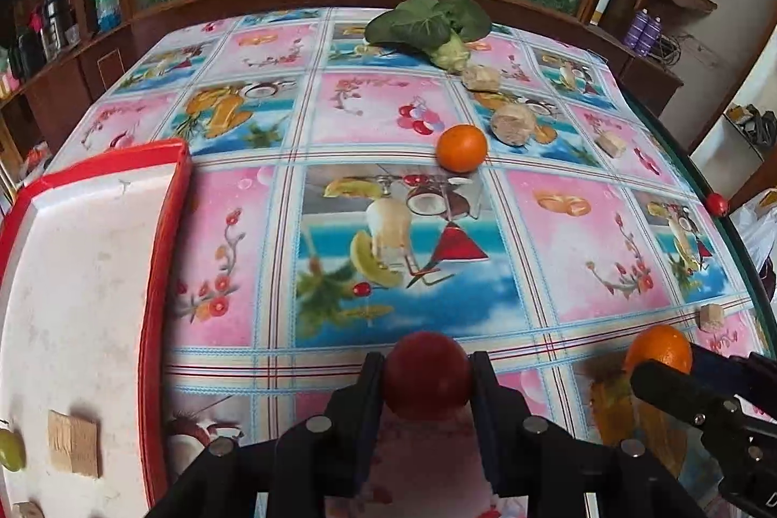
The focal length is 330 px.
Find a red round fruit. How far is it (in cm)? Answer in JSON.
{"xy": [427, 372], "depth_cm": 10.0}
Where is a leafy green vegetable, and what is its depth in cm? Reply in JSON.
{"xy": [430, 30], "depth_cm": 28.0}
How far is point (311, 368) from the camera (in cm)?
14.1
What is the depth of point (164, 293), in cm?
12.6
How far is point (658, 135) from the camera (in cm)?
38.8
